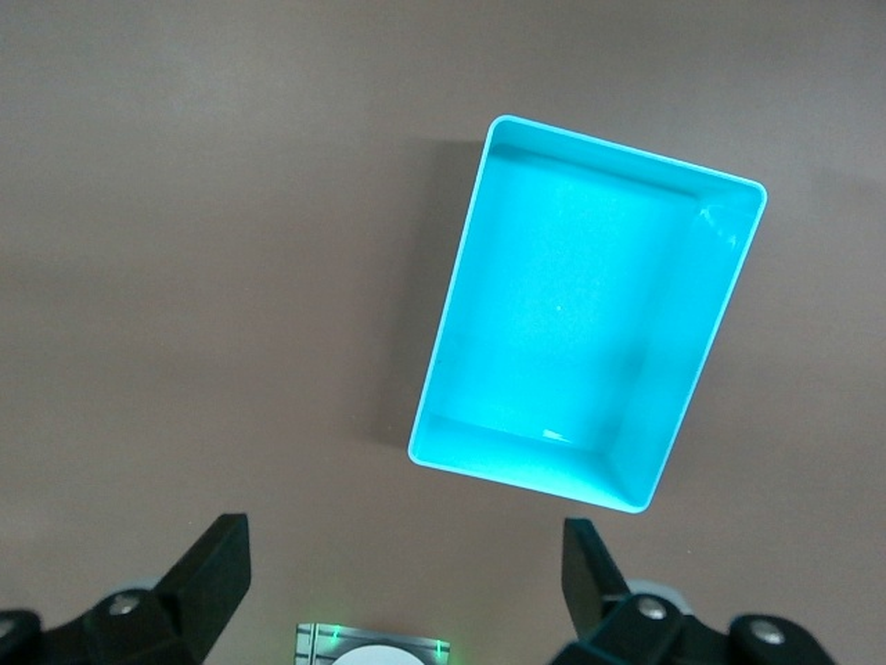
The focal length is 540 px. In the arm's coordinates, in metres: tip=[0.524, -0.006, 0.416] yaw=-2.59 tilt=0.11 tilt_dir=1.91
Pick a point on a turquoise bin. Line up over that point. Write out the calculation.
Turquoise bin: at (604, 250)
Where the gripper would land: (440, 303)
Offset right in the image ≈ 0.170 m
Offset up in the image ≈ 0.054 m
Image right, in the arm's axes = (cos(yaw), sin(yaw)) = (cos(-2.59), sin(-2.59)) = (-0.852, -0.524)
Image up, in the arm's axes = (-sin(yaw), cos(yaw)) = (0.524, -0.852)
Move = offset right × image right + offset up × image up = 0.170 × (-0.852, -0.524) + 0.054 × (0.524, -0.852) = (-0.117, -0.135) m
Goal = tip + move = (0.524, -0.006) + (-0.117, -0.135) = (0.407, -0.141) m
Length of the move = √((-0.117)² + (-0.135)²) = 0.179 m
Lined up already (within 0.02 m)? 0.179 ≥ 0.02, so no
